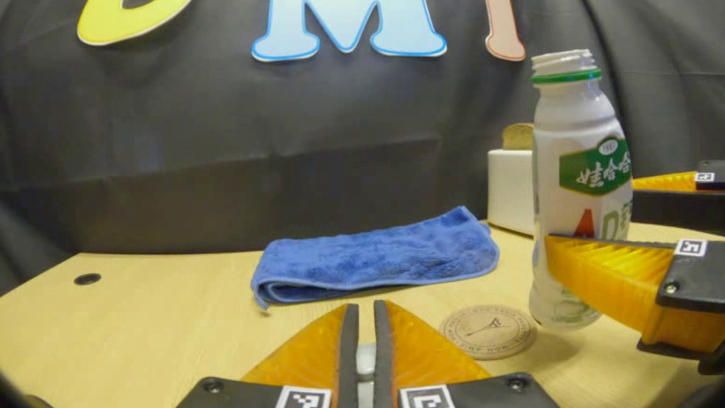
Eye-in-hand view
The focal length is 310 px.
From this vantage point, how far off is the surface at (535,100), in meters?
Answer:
around 0.646 meters
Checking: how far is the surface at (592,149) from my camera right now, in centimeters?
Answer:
around 13.5 centimeters
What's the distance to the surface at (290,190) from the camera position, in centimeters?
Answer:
around 57.8 centimeters
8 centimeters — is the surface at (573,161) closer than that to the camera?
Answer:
no
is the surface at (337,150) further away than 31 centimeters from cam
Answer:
yes
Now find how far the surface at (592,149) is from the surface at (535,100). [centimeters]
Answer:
around 65.4 centimeters
